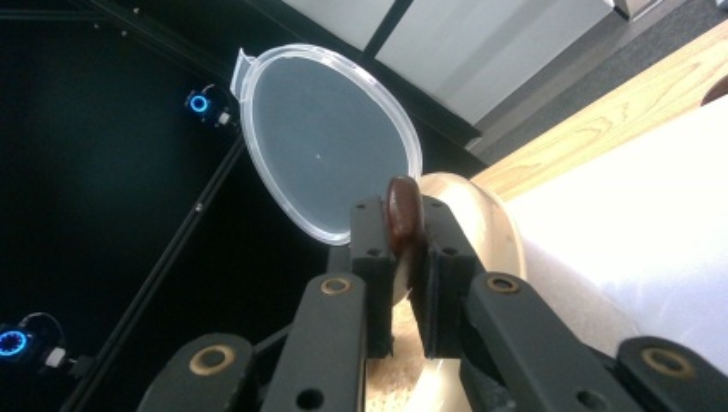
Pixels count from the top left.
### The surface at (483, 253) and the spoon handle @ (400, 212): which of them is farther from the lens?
The surface at (483, 253)

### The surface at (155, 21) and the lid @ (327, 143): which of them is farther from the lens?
The surface at (155, 21)

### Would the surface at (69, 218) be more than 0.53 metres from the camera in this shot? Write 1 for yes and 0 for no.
1

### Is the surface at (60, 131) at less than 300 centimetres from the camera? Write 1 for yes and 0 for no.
1

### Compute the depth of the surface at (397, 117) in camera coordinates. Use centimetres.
Approximately 18.6 centimetres

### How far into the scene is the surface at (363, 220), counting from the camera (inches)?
Approximately 3.8 inches

